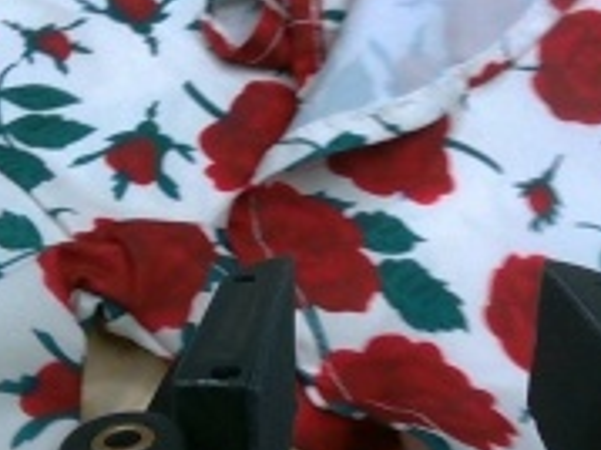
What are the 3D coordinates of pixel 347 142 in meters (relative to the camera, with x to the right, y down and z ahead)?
(0.011, -0.018, 0.162)

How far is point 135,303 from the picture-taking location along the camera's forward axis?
0.143 m

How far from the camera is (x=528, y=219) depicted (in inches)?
6.87

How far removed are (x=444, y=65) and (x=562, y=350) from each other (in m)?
0.110

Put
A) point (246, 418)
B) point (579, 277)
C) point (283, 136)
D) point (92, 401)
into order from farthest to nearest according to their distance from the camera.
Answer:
point (283, 136), point (92, 401), point (579, 277), point (246, 418)

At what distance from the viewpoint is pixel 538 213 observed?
0.176 meters

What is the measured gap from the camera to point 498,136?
18.9 cm

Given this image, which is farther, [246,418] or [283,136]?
[283,136]

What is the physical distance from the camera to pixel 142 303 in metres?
0.144

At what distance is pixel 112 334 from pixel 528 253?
95 mm

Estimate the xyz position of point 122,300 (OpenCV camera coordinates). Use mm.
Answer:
(-34, 15, 143)

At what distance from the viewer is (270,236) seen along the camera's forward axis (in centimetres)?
16.1

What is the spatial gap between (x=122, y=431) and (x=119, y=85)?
0.128m

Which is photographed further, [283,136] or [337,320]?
[283,136]

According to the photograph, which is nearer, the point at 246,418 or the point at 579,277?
the point at 246,418

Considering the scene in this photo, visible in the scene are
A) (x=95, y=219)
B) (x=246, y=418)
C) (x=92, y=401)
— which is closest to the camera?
(x=246, y=418)

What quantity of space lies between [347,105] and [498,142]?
0.148 ft

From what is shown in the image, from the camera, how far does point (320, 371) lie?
0.144m

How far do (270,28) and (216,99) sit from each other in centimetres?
2.5

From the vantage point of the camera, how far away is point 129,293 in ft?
0.474

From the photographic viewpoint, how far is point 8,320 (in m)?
0.136

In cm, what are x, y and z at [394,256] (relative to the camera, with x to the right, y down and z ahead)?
(2.1, 0.7, 16.2)
